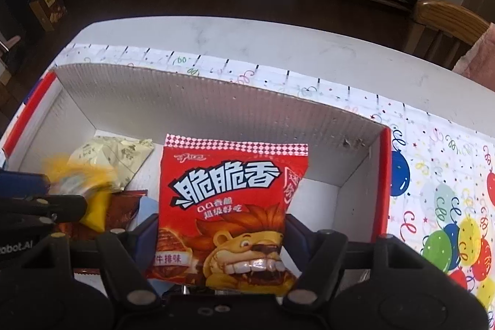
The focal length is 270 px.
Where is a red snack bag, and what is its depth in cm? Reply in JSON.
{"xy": [225, 196], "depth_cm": 13.9}
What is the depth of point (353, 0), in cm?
149.4
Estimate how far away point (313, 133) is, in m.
0.19
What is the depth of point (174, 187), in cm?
14.3
